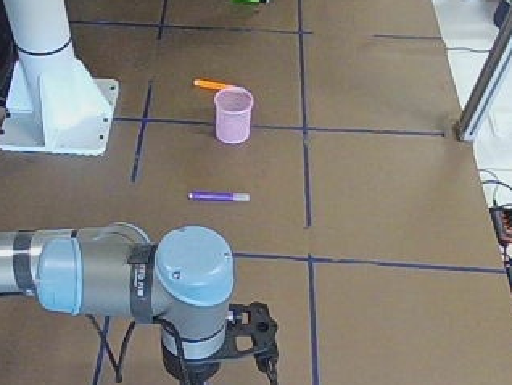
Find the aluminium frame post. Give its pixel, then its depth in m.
(467, 128), 1.413 m
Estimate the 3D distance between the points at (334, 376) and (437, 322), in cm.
24.3
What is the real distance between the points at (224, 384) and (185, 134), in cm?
65.8
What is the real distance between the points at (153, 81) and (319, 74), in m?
0.441
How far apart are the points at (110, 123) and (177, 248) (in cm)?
97.3
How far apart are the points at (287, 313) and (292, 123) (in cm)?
55.4
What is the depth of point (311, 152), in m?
1.416
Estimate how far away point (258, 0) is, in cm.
176.9
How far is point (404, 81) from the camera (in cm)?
156.9
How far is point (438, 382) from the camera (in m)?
1.080
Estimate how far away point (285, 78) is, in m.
1.578
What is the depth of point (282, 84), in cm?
156.3
